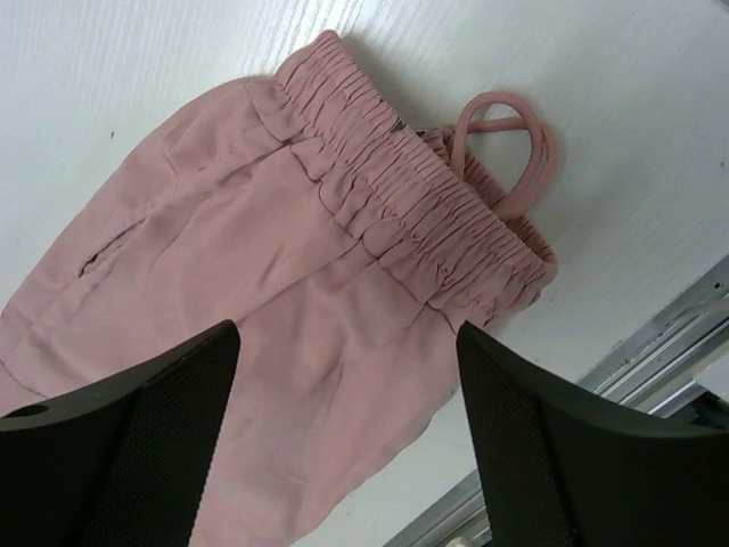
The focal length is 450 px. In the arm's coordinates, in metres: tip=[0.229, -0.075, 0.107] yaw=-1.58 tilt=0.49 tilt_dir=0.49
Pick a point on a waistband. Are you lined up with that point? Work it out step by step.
Waistband: pixel (447, 215)
Going straight down, the gripper lands at: (382, 261)
Error right in the image ~ 0.027 m
Error up in the image ~ 0.022 m
Image right, in the arm's axes = (cos(yaw), sin(yaw)) = (cos(-1.58), sin(-1.58)) = (-0.009, -1.000)
Image up, in the arm's axes = (-sin(yaw), cos(yaw)) = (1.000, -0.009)
Move = error right * image right + error up * image up = 0.027 * (-0.009, -1.000) + 0.022 * (1.000, -0.009) = (0.022, -0.027) m
New position = tip + move = (0.229, -0.075) + (0.022, -0.027) = (0.251, -0.102) m
Distance to move = sqrt(0.022**2 + (-0.027)**2) = 0.035 m
Lined up (within 0.02 m)? 0.035 >= 0.02, so no
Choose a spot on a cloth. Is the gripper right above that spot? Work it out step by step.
Cloth: pixel (285, 210)
Going straight down, the gripper lands at: (382, 261)
Error right in the image ~ -0.048 m
Error up in the image ~ 0.018 m
Image right, in the arm's axes = (cos(yaw), sin(yaw)) = (cos(-1.58), sin(-1.58)) = (-0.009, -1.000)
Image up, in the arm's axes = (-sin(yaw), cos(yaw)) = (1.000, -0.009)
Move = error right * image right + error up * image up = -0.048 * (-0.009, -1.000) + 0.018 * (1.000, -0.009) = (0.018, 0.048) m
New position = tip + move = (0.229, -0.075) + (0.018, 0.048) = (0.247, -0.027) m
Distance to move = sqrt(0.018**2 + 0.048**2) = 0.051 m
Lined up (within 0.02 m)? 0.051 >= 0.02, so no
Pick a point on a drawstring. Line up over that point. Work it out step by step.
Drawstring: pixel (538, 176)
Going straight down, the gripper lands at: (382, 261)
Error right in the image ~ 0.064 m
Error up in the image ~ 0.035 m
Image right, in the arm's axes = (cos(yaw), sin(yaw)) = (cos(-1.58), sin(-1.58)) = (-0.009, -1.000)
Image up, in the arm's axes = (-sin(yaw), cos(yaw)) = (1.000, -0.009)
Move = error right * image right + error up * image up = 0.064 * (-0.009, -1.000) + 0.035 * (1.000, -0.009) = (0.034, -0.064) m
New position = tip + move = (0.229, -0.075) + (0.034, -0.064) = (0.263, -0.139) m
Distance to move = sqrt(0.034**2 + (-0.064)**2) = 0.072 m
Lined up already (within 0.02 m)? 0.072 >= 0.02, so no
